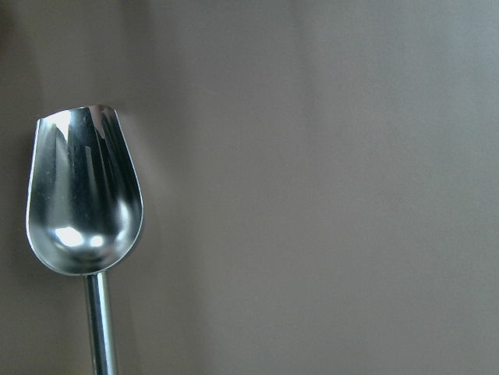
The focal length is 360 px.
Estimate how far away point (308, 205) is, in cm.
33.8
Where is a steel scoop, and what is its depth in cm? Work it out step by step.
Location: (83, 204)
Edges: (28, 240), (136, 240)
Apparent size = 136 - 28 = 108 px
Physical size ~ 8.6 cm
Distance = focal length * physical size / apparent size = 360 * 8.6 / 108 = 28.7 cm
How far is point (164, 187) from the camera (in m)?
0.34
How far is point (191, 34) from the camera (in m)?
0.33
